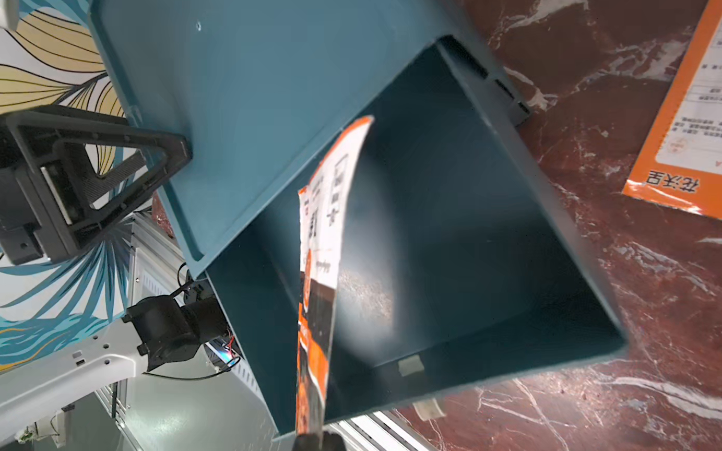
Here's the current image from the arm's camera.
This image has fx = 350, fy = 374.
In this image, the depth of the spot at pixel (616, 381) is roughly 12 inches.
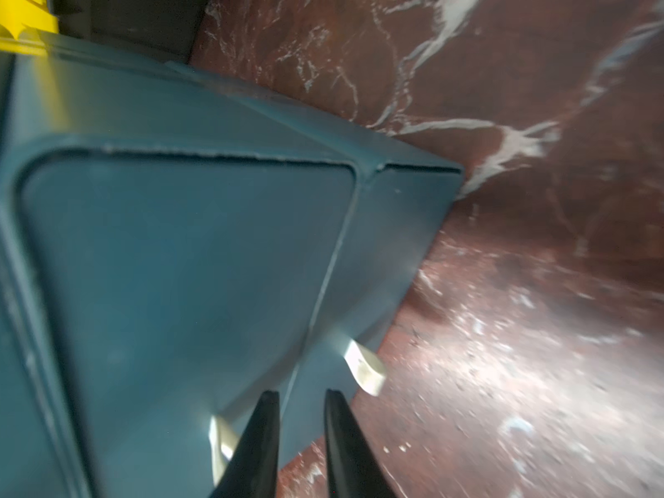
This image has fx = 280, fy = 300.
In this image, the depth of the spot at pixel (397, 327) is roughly 7 inches.
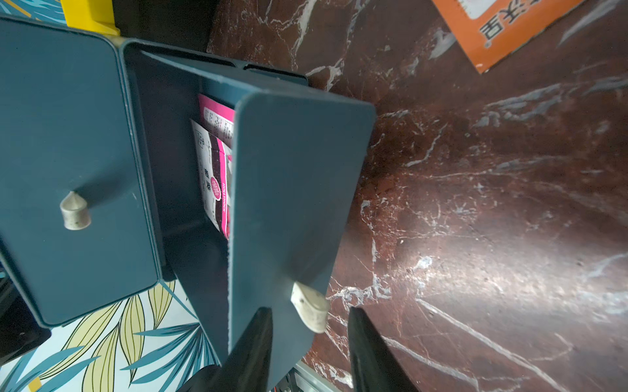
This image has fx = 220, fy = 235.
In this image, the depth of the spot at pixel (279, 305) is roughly 5 inches.
